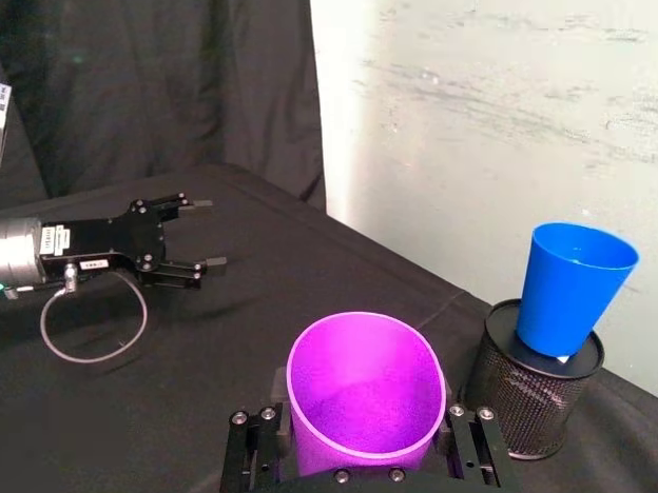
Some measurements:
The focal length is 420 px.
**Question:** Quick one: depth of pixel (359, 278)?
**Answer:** About 536 millimeters.

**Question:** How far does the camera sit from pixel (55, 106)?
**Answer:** About 682 millimeters.

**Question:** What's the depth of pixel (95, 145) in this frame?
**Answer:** About 740 millimeters.

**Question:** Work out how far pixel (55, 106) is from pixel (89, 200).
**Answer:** About 161 millimeters.

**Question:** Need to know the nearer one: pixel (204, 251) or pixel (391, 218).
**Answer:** Pixel (204, 251).

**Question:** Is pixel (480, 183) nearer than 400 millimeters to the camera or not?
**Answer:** No.

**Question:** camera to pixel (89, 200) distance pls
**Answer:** About 707 millimeters.

